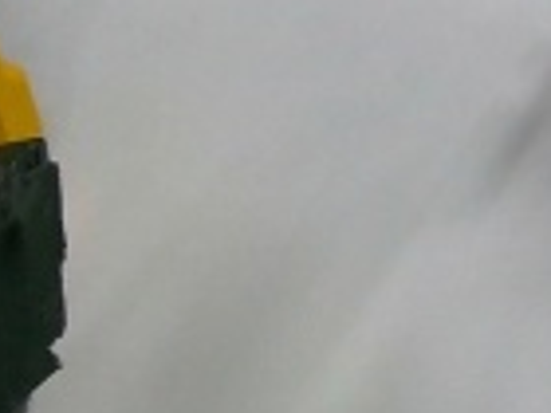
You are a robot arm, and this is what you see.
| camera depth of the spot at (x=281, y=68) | 36.9 cm |
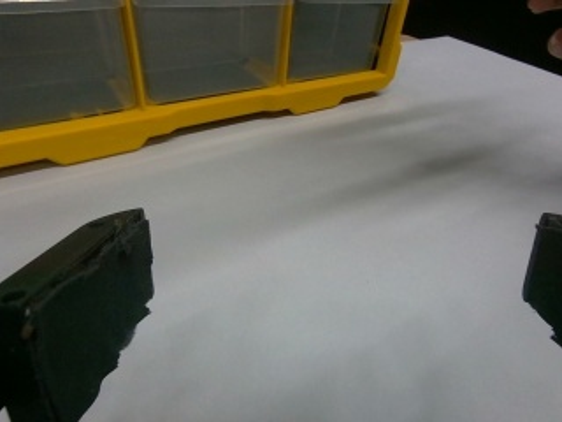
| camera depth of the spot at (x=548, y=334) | 18.6 cm |
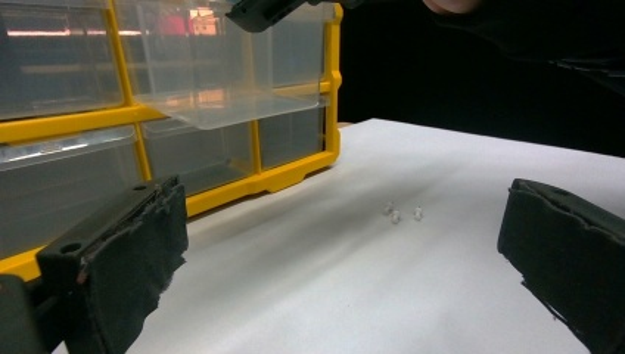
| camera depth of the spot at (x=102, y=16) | 23.3 cm |
